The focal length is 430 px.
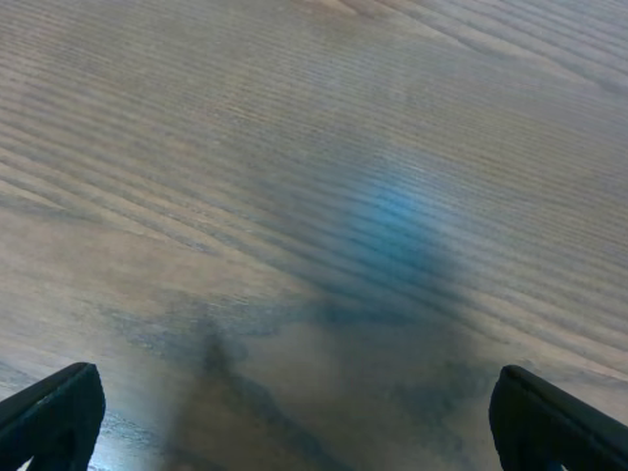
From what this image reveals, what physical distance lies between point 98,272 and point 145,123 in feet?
0.256

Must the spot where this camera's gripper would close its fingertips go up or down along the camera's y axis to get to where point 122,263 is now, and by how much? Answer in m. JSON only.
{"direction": "up", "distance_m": 0.022}

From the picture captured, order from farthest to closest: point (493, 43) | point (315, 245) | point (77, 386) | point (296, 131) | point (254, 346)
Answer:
1. point (493, 43)
2. point (296, 131)
3. point (315, 245)
4. point (254, 346)
5. point (77, 386)

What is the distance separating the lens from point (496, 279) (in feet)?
0.662

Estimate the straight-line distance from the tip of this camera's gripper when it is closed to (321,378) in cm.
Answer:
7.8

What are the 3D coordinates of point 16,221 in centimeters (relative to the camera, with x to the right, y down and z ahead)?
(-12.7, -0.6, 17.3)

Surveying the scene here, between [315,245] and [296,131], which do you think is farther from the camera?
[296,131]

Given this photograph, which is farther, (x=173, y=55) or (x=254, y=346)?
(x=173, y=55)

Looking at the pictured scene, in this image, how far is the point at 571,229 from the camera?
0.725 ft

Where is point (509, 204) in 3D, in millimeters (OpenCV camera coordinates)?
(99, -16, 221)

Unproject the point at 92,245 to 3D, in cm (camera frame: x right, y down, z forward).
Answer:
(-9.4, 0.4, 17.5)

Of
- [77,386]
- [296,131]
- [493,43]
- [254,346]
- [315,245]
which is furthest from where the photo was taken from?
[493,43]

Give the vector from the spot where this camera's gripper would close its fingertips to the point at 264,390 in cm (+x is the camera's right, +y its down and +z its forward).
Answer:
(-1.4, 2.6, 6.9)

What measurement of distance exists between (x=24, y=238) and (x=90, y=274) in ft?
0.108

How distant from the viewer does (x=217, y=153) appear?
204 millimetres

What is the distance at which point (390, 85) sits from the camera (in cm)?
24.2

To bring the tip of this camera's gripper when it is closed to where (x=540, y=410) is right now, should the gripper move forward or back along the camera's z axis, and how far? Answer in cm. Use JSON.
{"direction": "back", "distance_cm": 1.7}

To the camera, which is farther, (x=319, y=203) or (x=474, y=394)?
(x=319, y=203)

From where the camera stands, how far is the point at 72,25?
221 millimetres

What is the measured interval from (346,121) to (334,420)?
14.6 centimetres

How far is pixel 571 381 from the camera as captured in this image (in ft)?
0.613

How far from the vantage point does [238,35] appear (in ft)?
0.781

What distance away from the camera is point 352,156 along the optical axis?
21.7 cm

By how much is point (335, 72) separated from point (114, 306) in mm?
168

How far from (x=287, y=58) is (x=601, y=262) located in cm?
19.4

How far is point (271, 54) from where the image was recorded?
237mm

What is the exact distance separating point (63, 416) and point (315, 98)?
0.191m
